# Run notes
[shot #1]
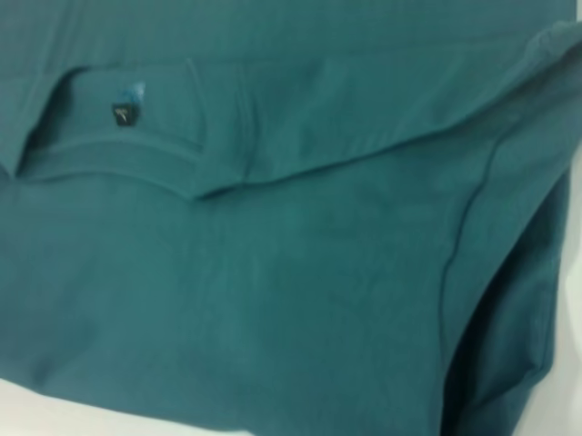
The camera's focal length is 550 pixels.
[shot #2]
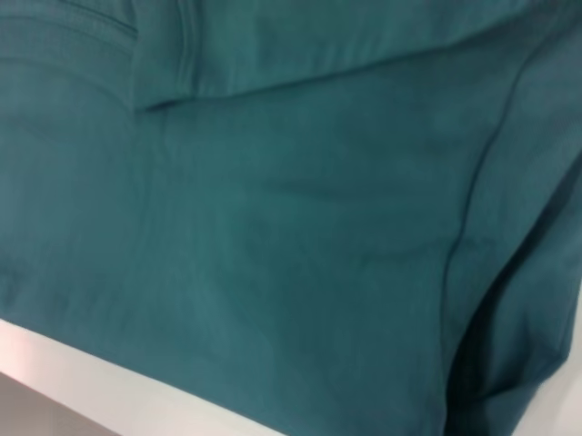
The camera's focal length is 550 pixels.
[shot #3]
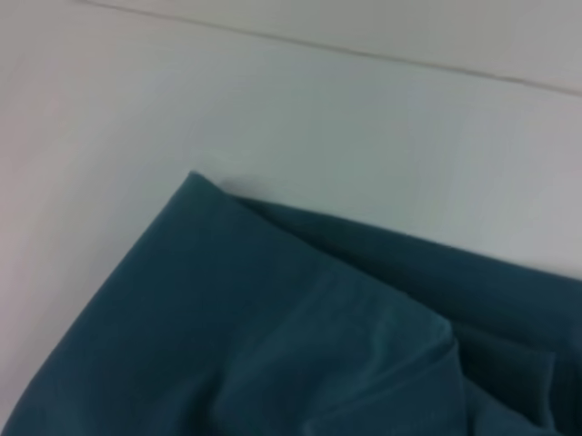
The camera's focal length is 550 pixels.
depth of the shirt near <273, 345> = 26 cm
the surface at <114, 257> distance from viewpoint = 34 cm
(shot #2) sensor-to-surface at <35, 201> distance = 29 cm
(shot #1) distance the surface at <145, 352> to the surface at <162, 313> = 2 cm
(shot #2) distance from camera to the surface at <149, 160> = 25 cm
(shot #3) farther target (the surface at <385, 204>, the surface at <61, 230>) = The surface at <61, 230>
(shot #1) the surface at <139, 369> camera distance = 29 cm
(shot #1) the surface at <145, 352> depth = 29 cm
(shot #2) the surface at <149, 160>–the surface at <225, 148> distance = 4 cm
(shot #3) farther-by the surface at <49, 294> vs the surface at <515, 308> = 9 cm
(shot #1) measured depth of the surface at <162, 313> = 30 cm
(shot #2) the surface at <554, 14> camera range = 17 cm
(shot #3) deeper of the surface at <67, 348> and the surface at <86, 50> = The surface at <86, 50>
